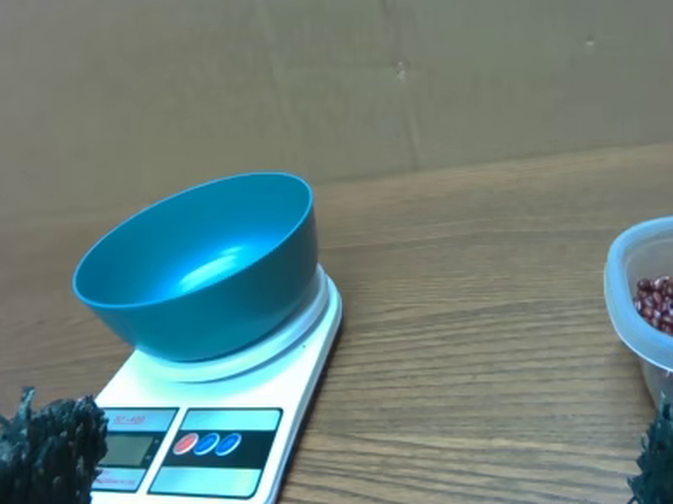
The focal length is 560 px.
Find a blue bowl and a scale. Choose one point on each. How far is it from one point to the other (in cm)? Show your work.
Blue bowl: at (201, 304), depth ≈ 32.2 cm
Scale: at (204, 416), depth ≈ 34.3 cm
Offset in the image plane ≈ 7.2 cm
Depth offset = 34.3 − 32.2 = 2.1 cm
Straight-line distance = √(offset in the image plane² + depth offset²) = √(7.2² + 2.1²) = 7.5 cm
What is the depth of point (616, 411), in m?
0.30
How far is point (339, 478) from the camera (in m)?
0.31
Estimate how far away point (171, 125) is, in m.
0.69
